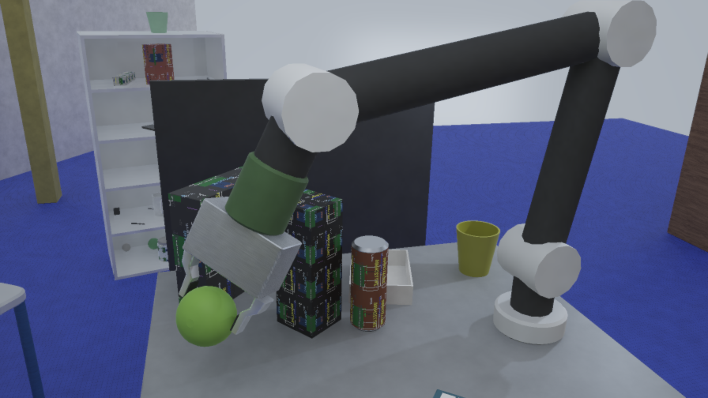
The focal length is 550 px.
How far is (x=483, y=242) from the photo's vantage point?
938 millimetres

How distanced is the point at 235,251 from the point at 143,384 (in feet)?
0.81

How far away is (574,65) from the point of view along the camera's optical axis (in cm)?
68.6

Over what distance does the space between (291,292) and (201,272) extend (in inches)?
5.66

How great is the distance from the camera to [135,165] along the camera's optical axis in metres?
2.63

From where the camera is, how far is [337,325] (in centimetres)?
81.6

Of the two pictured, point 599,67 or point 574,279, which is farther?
point 574,279

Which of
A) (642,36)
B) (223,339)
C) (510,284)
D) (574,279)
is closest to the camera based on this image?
(223,339)

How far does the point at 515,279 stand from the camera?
793 millimetres

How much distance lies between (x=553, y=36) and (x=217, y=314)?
0.50 m

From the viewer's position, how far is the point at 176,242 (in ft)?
2.70

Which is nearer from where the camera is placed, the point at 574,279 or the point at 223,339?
the point at 223,339

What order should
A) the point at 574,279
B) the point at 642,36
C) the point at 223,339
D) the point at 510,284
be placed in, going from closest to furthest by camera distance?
the point at 223,339 → the point at 642,36 → the point at 574,279 → the point at 510,284

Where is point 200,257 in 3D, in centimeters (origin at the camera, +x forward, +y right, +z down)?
(59.5, -16.7, 6.3)

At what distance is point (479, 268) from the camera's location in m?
0.96

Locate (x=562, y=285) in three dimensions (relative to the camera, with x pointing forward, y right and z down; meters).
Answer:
(0.761, 0.290, 0.120)

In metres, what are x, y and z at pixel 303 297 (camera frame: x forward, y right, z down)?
(0.771, -0.072, 0.139)

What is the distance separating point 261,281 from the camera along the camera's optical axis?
571mm

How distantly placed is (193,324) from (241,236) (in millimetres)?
111

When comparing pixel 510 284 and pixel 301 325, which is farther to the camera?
pixel 510 284

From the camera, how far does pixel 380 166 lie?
1395 millimetres

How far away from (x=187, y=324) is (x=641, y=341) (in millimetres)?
1985

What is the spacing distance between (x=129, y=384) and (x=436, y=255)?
4.112ft
